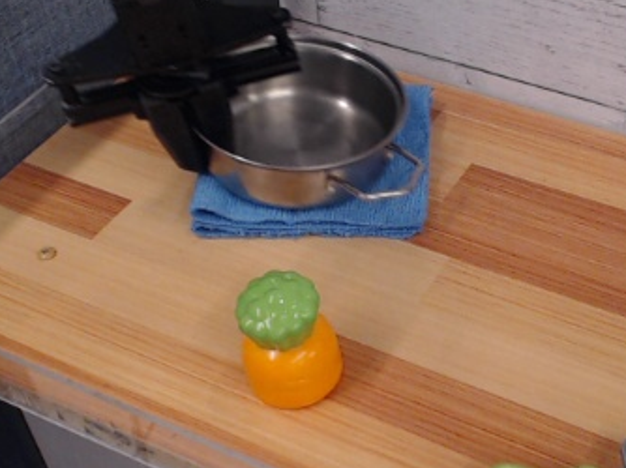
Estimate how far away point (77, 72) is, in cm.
46.5
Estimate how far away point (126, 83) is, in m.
0.485
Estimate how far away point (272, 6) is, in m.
0.478
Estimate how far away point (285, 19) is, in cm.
47.3
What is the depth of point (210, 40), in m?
0.470
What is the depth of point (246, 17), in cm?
47.6
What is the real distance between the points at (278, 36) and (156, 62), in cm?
5.3
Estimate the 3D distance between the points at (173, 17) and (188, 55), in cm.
2.1
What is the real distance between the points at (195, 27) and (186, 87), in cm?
3.8
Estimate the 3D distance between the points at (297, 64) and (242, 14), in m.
0.032
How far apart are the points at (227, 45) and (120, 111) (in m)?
0.057
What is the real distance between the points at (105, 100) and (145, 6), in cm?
5.7
